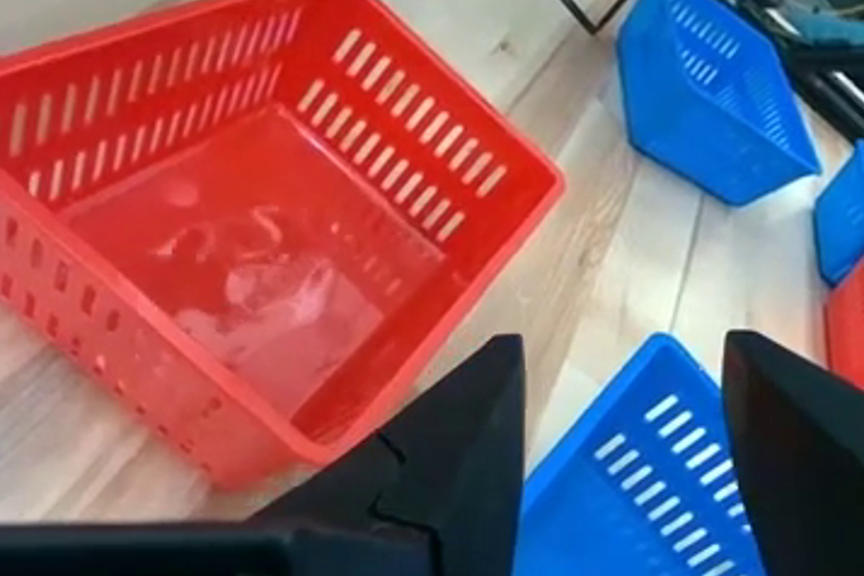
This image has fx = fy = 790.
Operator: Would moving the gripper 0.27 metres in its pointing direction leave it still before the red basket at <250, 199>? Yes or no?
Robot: no
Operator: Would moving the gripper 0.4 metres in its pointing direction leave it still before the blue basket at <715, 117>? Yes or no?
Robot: no
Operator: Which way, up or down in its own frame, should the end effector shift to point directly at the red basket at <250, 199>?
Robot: down
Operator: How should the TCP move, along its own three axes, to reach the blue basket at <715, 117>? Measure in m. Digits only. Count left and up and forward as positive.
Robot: [-0.081, -0.035, 0.346]
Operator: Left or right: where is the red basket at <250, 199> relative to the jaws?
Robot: left
